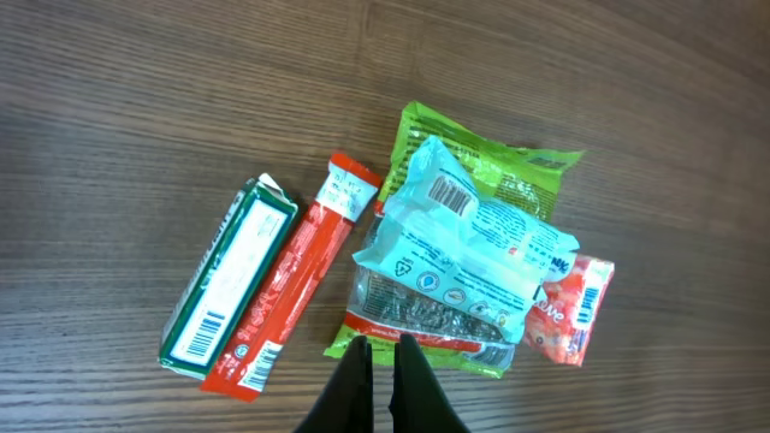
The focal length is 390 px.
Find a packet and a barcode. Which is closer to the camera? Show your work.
Packet: at (562, 316), depth ≈ 25.7 cm
Barcode: at (448, 193), depth ≈ 21.2 cm
Depths: 21.2 < 25.7
Closer to the camera: barcode
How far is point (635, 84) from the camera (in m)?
0.32
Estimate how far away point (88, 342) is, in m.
0.20
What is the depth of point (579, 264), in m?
0.25
